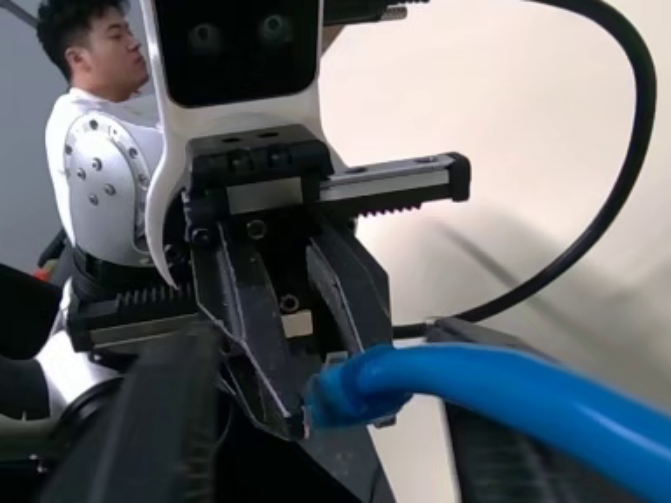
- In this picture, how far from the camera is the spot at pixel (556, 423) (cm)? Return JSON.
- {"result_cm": 5.9}
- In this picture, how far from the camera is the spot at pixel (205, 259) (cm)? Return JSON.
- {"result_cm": 17.3}
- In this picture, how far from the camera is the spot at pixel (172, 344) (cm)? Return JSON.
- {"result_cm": 8.4}
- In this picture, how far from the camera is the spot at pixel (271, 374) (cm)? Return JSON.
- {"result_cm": 13.9}
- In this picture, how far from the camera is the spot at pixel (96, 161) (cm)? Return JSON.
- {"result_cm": 24.4}
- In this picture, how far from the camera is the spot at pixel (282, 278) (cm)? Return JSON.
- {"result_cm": 17.9}
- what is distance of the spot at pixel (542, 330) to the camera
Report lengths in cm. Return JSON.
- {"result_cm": 27.9}
